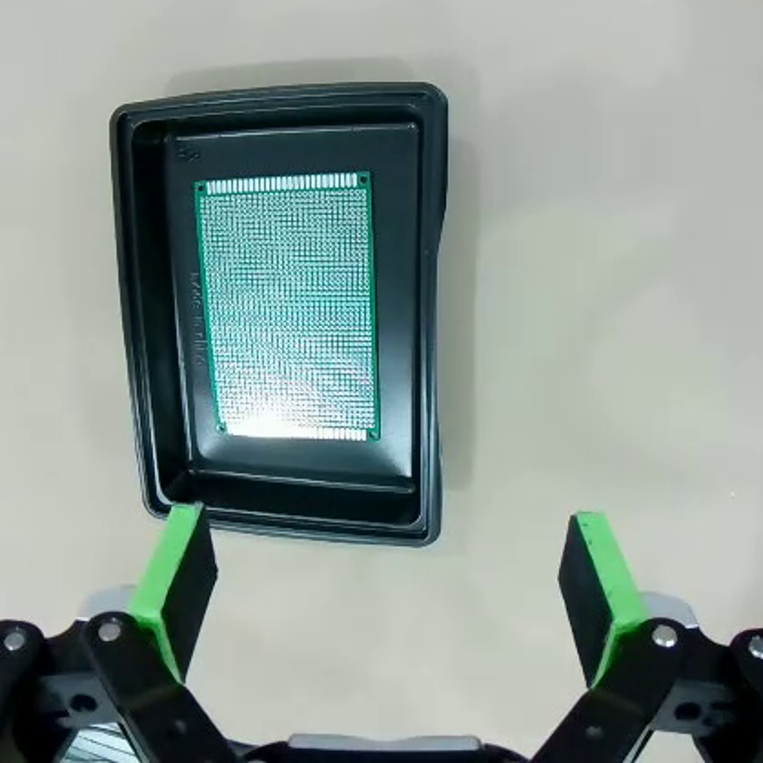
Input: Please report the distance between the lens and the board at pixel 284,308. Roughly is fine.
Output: Estimated at 29 cm.
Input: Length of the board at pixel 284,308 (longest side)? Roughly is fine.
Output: About 12 cm.
